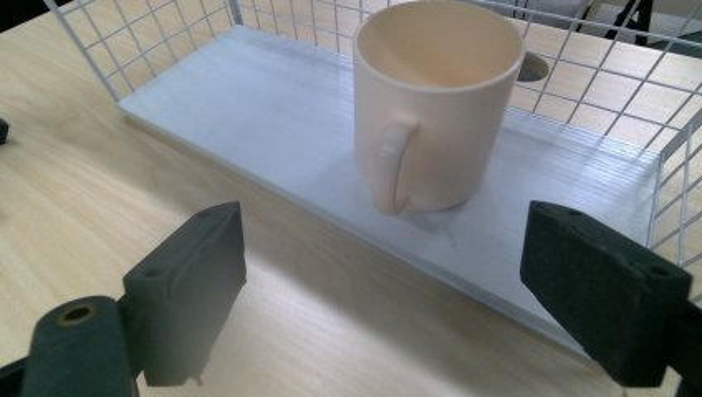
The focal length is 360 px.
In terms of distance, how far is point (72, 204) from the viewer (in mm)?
261

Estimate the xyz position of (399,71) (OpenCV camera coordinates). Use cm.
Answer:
(3.1, -7.7, 21.8)

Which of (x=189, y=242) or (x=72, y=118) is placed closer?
(x=189, y=242)

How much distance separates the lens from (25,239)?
244 millimetres

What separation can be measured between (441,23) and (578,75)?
18.9cm

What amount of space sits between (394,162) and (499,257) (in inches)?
3.65

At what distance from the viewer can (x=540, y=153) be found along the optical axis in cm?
24.6

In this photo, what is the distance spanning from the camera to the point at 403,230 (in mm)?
213

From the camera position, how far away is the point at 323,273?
217 mm

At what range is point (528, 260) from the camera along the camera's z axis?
0.096 meters

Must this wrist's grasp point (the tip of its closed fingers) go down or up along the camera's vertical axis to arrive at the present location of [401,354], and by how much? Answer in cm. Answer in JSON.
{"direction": "down", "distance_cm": 7.3}

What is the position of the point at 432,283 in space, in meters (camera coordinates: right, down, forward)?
(0.049, 0.049, 0.209)

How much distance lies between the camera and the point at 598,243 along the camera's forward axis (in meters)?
0.074

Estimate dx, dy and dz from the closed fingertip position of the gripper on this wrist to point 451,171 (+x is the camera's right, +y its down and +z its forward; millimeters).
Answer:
(44, -23, 74)

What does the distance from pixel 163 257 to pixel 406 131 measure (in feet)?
0.362

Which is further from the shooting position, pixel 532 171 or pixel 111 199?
pixel 111 199

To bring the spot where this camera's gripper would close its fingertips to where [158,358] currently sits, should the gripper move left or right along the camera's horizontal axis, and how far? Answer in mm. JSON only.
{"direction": "left", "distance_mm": 45}

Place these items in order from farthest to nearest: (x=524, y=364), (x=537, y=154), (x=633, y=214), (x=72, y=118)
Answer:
(x=72, y=118) > (x=537, y=154) > (x=633, y=214) > (x=524, y=364)

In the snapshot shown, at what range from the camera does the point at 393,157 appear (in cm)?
15.1

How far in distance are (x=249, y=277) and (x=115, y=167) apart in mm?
156

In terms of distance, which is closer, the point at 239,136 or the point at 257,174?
the point at 257,174

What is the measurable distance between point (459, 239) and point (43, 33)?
0.518m

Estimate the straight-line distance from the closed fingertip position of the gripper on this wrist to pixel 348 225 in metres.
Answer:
0.112

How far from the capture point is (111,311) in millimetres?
60

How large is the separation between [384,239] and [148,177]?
18.9cm

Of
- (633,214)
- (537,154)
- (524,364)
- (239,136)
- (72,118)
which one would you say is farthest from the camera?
(72,118)

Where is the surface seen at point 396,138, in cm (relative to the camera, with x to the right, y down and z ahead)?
(2.0, -2.6, 15.1)
